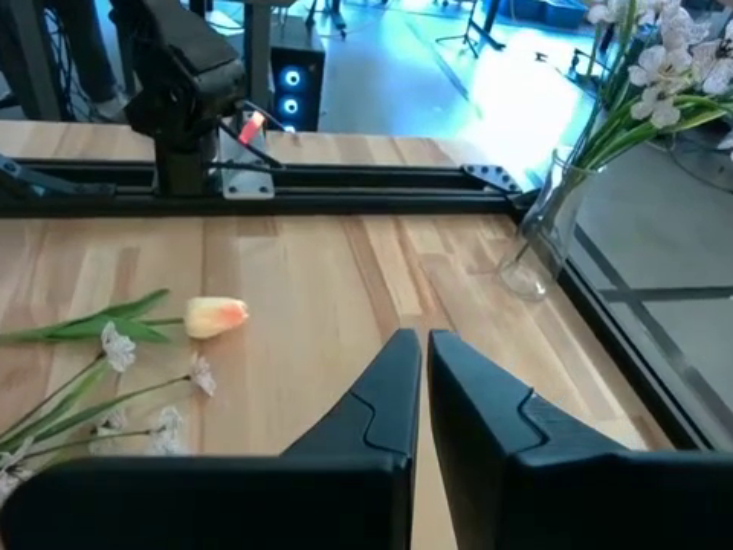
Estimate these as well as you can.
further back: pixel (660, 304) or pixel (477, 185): pixel (660, 304)
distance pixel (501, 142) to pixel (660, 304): 123.1 cm
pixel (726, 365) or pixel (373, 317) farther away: pixel (726, 365)
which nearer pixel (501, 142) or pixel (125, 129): pixel (125, 129)
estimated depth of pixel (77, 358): 36.4 cm
